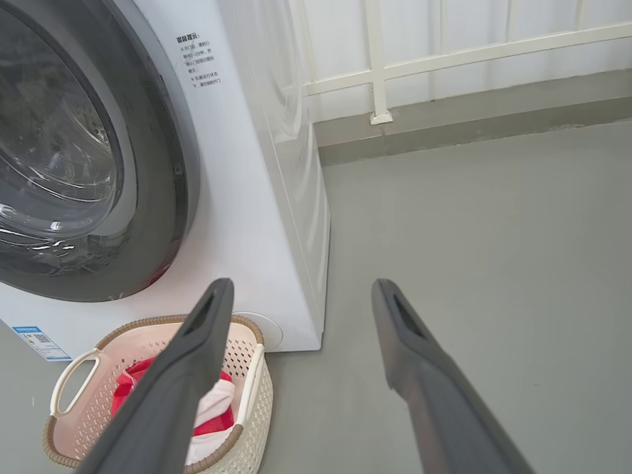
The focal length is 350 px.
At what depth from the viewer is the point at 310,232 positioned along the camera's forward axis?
0.600 m

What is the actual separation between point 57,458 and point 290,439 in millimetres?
291

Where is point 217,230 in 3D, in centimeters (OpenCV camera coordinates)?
(-12.8, -0.7, 44.4)

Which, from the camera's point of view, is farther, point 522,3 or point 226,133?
point 522,3

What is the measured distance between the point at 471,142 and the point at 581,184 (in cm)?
35.9

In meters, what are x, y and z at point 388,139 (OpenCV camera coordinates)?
(0.226, -0.309, 1.119)

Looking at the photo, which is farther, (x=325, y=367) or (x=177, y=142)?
(x=325, y=367)

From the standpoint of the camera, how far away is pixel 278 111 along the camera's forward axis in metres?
0.470

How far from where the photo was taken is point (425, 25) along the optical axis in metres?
1.106

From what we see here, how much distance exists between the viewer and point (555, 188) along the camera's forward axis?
2.730 feet

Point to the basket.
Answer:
[70,374]

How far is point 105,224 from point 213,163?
171 mm

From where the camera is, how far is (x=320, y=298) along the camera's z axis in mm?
621

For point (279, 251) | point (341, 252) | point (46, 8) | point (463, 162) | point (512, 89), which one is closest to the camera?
point (46, 8)

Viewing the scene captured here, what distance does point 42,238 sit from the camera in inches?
18.08

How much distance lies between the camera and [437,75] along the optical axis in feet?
4.133

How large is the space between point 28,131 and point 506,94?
130.6 cm

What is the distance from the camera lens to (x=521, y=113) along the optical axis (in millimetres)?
1059
